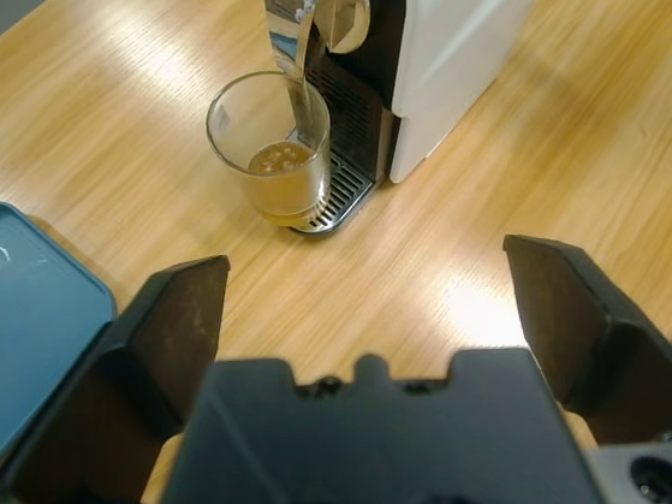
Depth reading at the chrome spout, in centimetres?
16.8 cm

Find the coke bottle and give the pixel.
I can't see the coke bottle here.

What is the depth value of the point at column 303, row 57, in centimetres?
18.3 cm

